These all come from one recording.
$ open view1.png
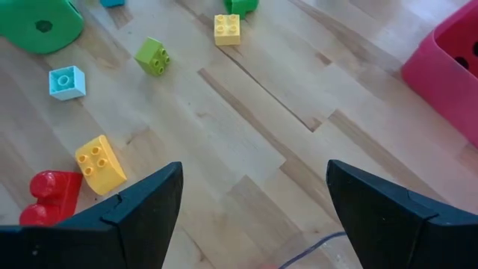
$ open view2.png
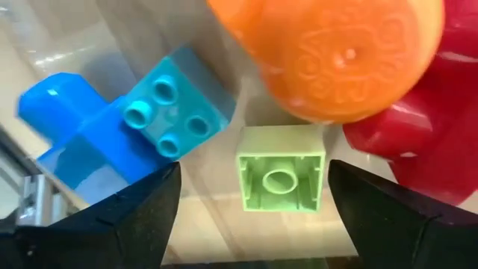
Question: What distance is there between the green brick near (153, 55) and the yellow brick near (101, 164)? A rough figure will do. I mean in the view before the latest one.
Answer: 135 millimetres

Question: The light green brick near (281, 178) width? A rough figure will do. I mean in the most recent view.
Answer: Close to 32 millimetres.

